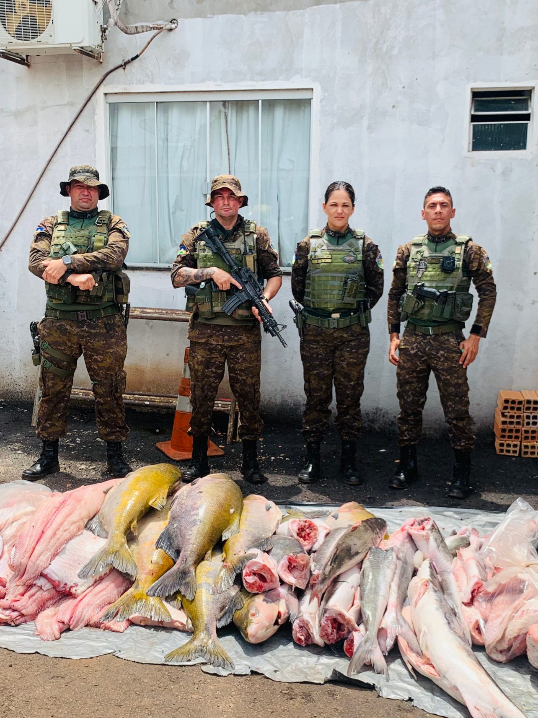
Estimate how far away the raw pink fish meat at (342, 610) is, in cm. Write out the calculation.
Endpoints: (352, 567), (334, 643)
Real size ≈ 36.6 cm
Size in the image = √((352 − 334)² + (643 − 567)²) = 78 px
Focal length ≈ 760 px
Depth = focal length × real size / size in the image = 760 × 36.6 / 78 = 356.6 cm
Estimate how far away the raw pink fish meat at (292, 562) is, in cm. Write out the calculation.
Endpoints: (288, 536), (289, 584)
Real size ≈ 24.0 cm
Size in the image = √((289 − 288)² + (584 − 536)²) = 48 px
Depth = focal length × real size / size in the image = 760 × 24.0 / 48 = 380.0 cm
